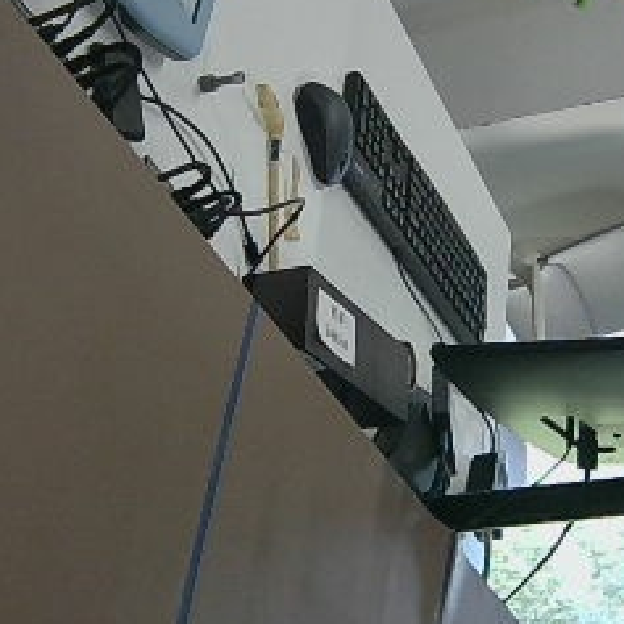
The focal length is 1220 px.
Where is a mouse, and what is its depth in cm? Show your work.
Location: (325, 117)
Endpoints: (314, 83), (342, 176)
Size in pixels = √((342 - 314)² + (176 - 83)²) = 97 px
Real size ≈ 10.1 cm
Depth = focal length · real size / size in pixels = 1220 · 10.1 / 97 = 127.0 cm
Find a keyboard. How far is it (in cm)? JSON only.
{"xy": [388, 182], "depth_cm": 141.2}
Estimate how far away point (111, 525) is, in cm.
70.0
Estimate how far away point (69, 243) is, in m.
0.702
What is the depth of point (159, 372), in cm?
76.8
